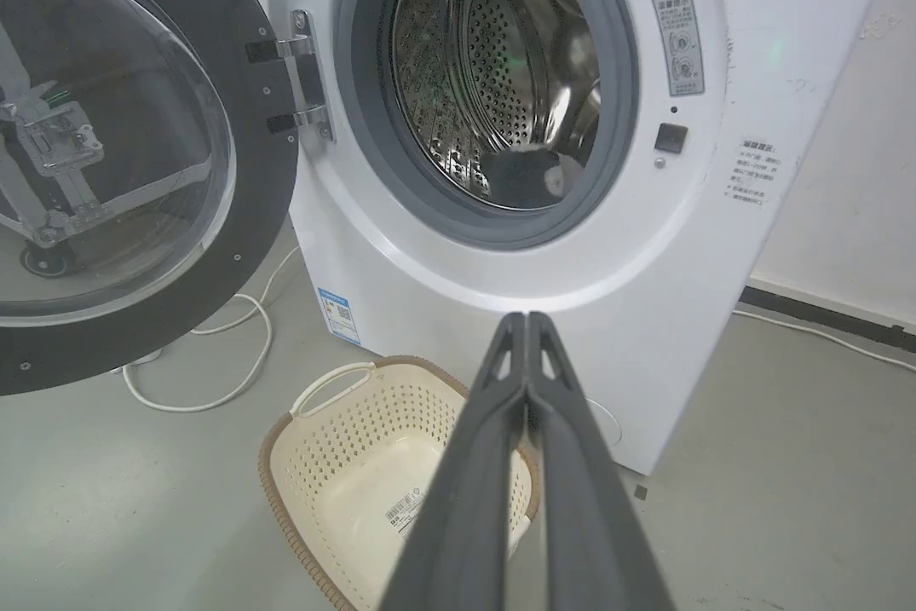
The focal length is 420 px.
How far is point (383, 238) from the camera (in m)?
0.585
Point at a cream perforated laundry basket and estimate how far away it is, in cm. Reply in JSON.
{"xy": [353, 450], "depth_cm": 60.5}
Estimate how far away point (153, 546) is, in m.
0.520
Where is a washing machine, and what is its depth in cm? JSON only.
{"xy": [527, 153], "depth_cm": 57.7}
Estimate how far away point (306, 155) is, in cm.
55.5
